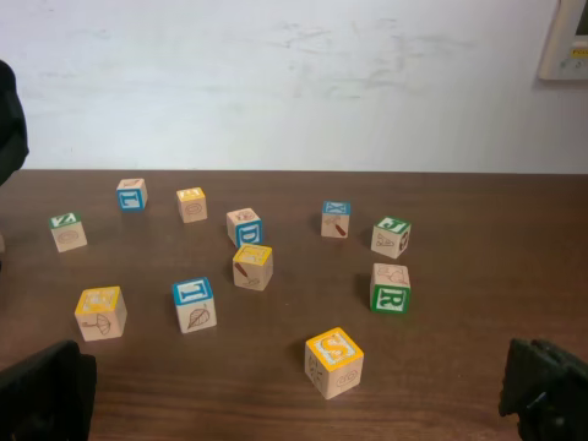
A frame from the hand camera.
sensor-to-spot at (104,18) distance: 51.4 cm
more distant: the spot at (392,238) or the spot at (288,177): the spot at (288,177)
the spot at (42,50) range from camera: 53.3 cm
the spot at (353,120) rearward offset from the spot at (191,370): 28.7 cm
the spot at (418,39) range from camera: 52.4 cm
